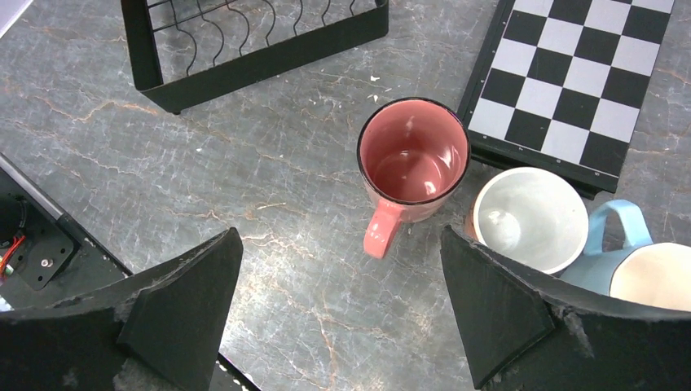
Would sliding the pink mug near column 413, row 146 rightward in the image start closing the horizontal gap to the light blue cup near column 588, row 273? yes
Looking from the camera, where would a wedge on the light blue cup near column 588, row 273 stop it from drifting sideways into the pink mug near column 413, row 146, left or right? left
